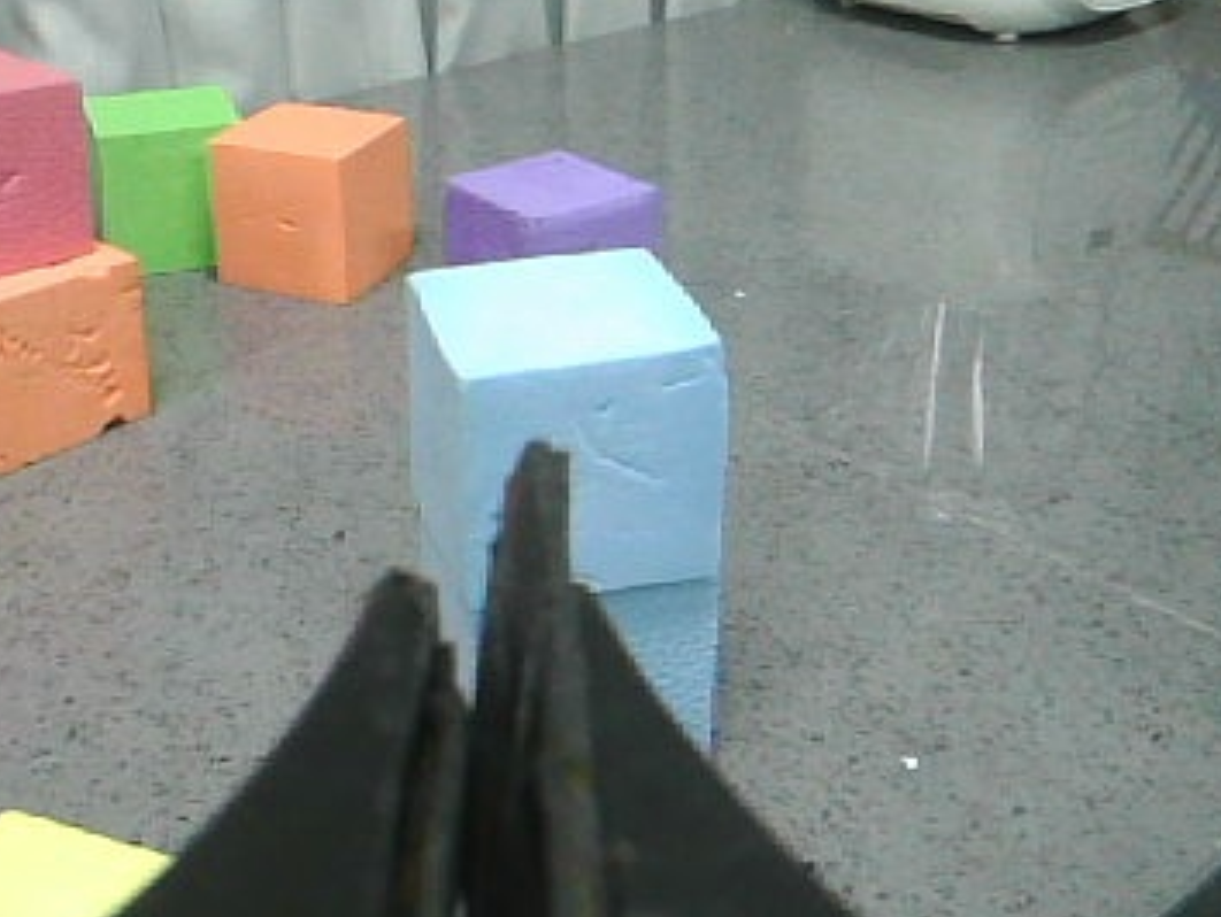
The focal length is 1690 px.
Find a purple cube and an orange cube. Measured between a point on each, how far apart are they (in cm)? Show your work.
Purple cube: at (553, 201), depth ~ 61.3 cm
Orange cube: at (308, 177), depth ~ 66.1 cm
Difference across the image ~ 9.5 cm
Depth difference = 66.1 - 61.3 = 4.8 cm
Total distance = sqrt(difference across the image**2 + depth difference**2) = sqrt(9.5**2 + 4.8**2) = 10.6 cm
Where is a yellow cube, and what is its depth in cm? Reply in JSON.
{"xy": [32, 884], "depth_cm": 29.4}
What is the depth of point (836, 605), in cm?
48.1
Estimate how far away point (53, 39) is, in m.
0.844
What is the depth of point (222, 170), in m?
0.678
